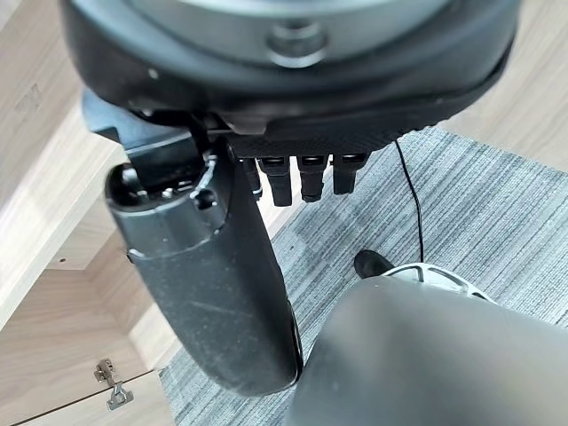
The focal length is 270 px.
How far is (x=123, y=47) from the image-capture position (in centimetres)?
4.3

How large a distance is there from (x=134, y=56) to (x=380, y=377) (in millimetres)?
102

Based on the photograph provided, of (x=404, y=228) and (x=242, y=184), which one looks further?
(x=404, y=228)

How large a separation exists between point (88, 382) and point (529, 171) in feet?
3.067

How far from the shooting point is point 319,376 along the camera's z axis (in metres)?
0.094

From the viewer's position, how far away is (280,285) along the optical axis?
0.254 ft

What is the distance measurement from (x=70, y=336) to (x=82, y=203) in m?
0.432

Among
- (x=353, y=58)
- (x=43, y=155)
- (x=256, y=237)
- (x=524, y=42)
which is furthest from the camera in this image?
(x=524, y=42)

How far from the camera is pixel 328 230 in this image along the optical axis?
24.65 inches

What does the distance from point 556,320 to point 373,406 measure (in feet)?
2.031

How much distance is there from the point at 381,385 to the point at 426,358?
0.061ft

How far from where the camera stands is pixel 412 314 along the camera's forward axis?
108mm

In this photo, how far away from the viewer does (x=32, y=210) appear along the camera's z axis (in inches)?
10.77

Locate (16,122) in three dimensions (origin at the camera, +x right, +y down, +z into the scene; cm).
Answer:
(-30.9, -11.4, 30.6)

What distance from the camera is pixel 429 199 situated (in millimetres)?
568

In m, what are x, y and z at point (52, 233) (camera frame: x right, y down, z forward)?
(-0.228, 0.012, 0.264)

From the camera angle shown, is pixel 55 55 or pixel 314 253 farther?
pixel 314 253

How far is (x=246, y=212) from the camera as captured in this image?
6.4 centimetres

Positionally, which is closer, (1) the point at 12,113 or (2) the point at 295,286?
(1) the point at 12,113

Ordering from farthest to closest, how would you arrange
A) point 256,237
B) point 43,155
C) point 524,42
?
point 524,42 → point 43,155 → point 256,237

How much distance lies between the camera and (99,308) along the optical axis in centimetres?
63.8

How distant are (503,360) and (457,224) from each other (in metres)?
0.543

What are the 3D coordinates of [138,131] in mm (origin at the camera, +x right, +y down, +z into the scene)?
(-30, -19, 56)
